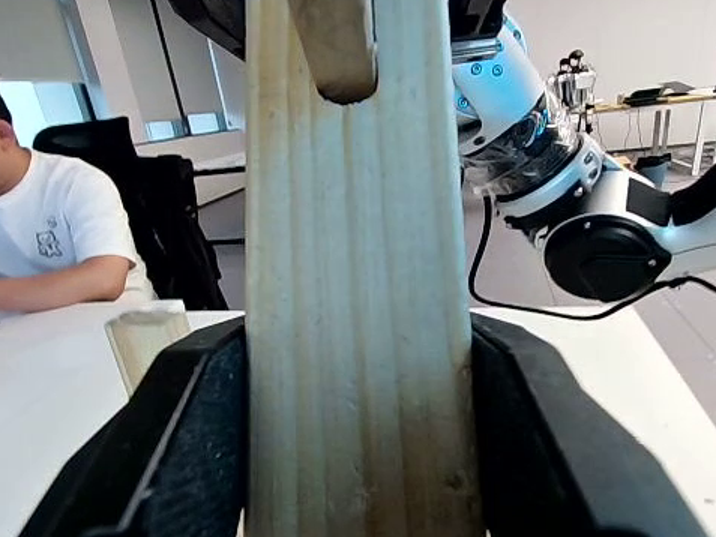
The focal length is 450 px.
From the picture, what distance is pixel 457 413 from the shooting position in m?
0.075

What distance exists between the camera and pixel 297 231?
85 millimetres

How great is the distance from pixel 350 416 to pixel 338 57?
6.2cm

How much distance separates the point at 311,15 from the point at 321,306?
0.047 meters

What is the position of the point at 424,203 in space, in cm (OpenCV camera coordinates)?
(1.2, -1.2, 8.4)

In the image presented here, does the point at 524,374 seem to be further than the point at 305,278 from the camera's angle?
No

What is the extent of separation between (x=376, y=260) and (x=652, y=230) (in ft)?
0.882

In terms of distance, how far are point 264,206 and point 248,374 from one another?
0.032m

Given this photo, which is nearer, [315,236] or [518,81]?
[315,236]

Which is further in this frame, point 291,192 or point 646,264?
point 646,264

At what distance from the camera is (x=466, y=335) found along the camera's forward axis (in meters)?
0.078

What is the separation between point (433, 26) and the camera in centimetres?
9.0

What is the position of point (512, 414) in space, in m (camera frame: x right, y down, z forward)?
(0.021, 0.020, 0.062)

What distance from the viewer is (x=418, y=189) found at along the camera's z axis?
8.5 centimetres

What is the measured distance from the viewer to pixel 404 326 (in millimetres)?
79

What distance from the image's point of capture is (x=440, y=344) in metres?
0.078

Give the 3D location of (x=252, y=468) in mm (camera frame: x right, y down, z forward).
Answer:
(-18, 35, 77)

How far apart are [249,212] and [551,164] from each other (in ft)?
0.800

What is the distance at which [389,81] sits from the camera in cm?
8.9

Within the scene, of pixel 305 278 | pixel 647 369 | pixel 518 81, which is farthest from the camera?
pixel 647 369

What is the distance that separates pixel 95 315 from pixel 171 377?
933 millimetres

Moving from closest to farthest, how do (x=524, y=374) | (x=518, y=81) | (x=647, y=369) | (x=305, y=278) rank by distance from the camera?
(x=524, y=374) < (x=305, y=278) < (x=518, y=81) < (x=647, y=369)

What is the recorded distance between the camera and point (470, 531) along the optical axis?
0.071 meters
